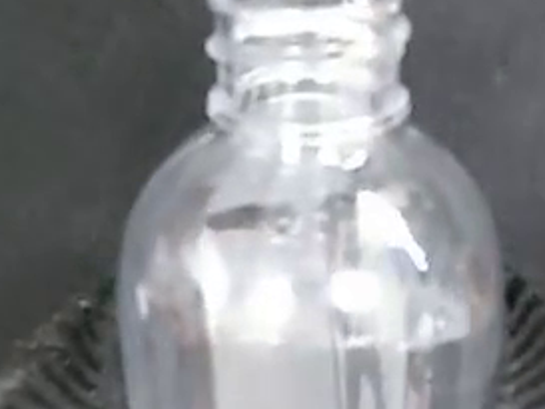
The depth at the uncapped bottle at (x=306, y=158) is 10cm.
The depth at the spot at (x=276, y=316) is 10cm.
The depth at the spot at (x=516, y=16) is 14cm.
The depth at the spot at (x=114, y=48) is 14cm.
